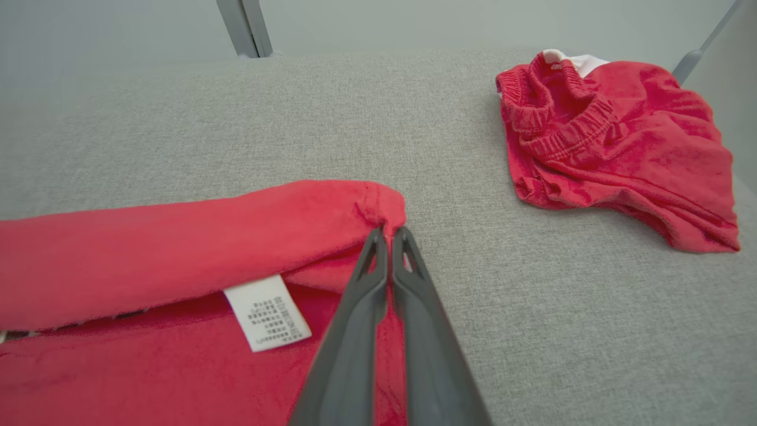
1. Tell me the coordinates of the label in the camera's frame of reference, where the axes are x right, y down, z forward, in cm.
(-4.4, 4.0, 11.4)
